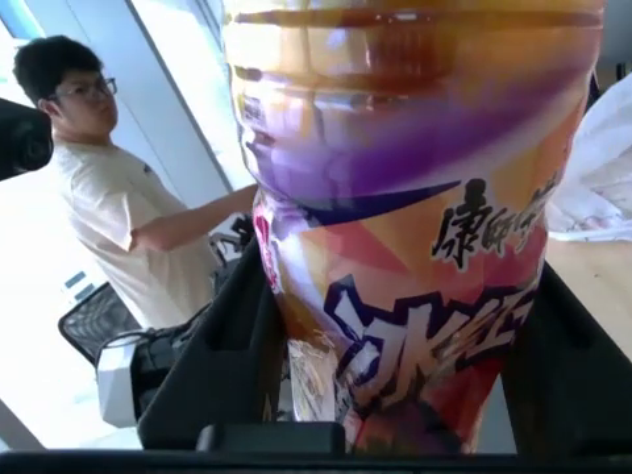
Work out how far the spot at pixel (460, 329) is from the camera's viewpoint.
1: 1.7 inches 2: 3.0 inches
2: 3.0 inches
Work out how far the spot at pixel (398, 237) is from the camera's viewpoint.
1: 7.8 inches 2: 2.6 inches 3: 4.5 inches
2: 2.6 inches
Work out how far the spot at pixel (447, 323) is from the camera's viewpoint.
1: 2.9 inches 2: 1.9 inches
1: 2.9 inches
